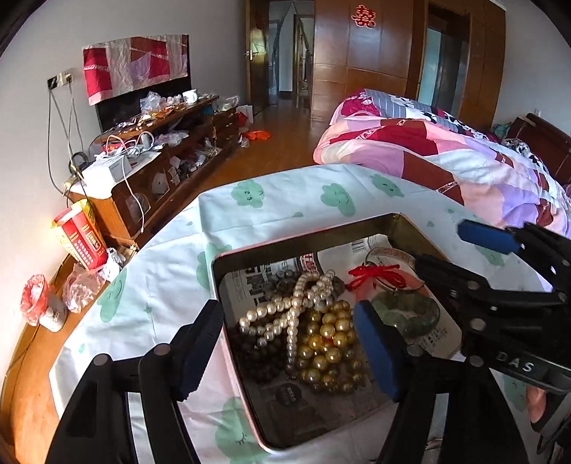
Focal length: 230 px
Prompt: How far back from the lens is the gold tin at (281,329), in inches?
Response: gold tin not visible

Prompt: The cloth-covered table at (270,199) further away than the point at (367,132)? True or false?
Response: false

